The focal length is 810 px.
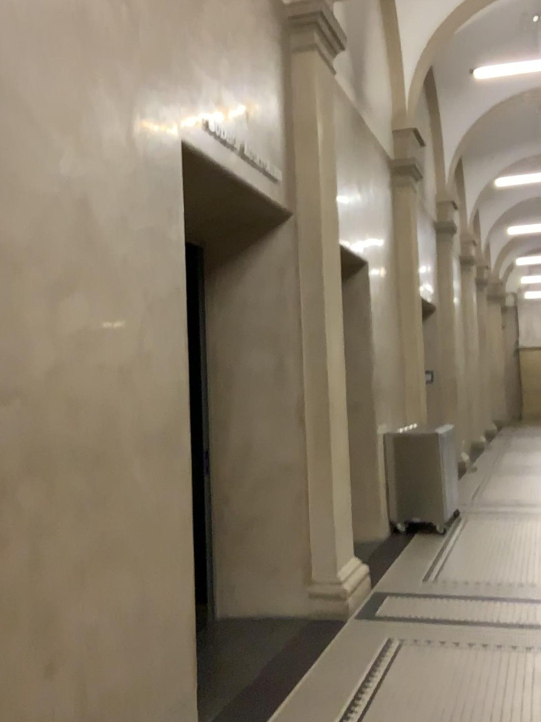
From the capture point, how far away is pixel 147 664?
11.0 feet

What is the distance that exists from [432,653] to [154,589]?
1881 mm

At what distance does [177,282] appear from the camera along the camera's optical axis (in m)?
3.77

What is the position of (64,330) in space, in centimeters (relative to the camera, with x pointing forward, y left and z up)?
(286, 73, 11)

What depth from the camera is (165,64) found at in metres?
3.76

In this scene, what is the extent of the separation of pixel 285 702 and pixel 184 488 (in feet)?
3.81

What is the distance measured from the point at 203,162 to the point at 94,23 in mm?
1157

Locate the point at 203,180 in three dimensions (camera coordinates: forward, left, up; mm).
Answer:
(4454, 374, 1004)

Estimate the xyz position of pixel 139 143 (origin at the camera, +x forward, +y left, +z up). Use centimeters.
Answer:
(346, 57, 94)

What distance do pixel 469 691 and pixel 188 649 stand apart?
4.57ft

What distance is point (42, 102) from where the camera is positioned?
109 inches

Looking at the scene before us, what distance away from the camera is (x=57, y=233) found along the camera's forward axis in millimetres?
2828

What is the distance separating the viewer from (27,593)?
8.56 feet

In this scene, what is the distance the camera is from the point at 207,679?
4214mm

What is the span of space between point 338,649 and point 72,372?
104 inches

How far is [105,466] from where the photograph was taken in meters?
3.09

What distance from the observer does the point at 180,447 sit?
375 cm
